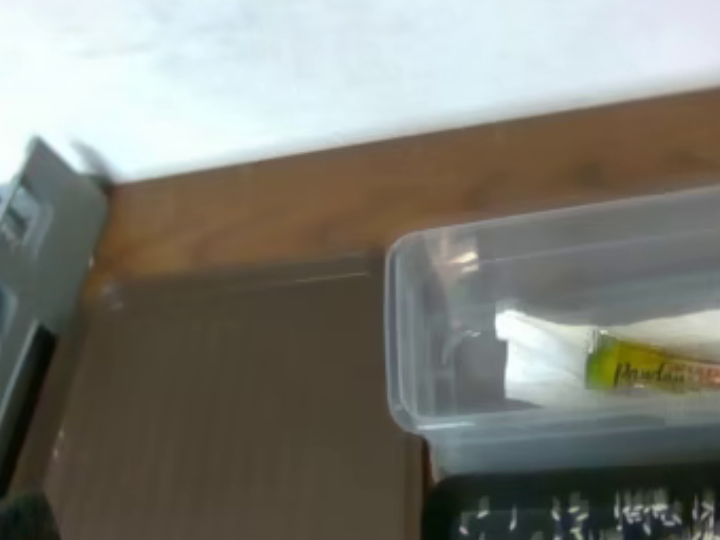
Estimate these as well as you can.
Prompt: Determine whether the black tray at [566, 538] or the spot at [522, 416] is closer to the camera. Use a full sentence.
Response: Between the black tray at [566, 538] and the spot at [522, 416], the one closer to the camera is the spot at [522, 416].

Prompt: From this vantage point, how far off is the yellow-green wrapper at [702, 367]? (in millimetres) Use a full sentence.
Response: Looking through the camera, the yellow-green wrapper at [702, 367] is about 406 millimetres away.

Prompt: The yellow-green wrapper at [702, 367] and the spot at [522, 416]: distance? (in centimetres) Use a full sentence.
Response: The straight-line distance between the yellow-green wrapper at [702, 367] and the spot at [522, 416] is 14.6 centimetres.

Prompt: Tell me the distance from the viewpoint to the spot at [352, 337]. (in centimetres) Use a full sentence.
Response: Looking through the camera, the spot at [352, 337] is about 50.9 centimetres away.

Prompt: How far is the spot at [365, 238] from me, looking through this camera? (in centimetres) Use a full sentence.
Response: The spot at [365, 238] appears at a camera distance of 56.9 centimetres.

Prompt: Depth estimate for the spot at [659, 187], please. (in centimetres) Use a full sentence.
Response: Looking through the camera, the spot at [659, 187] is about 52.3 centimetres away.

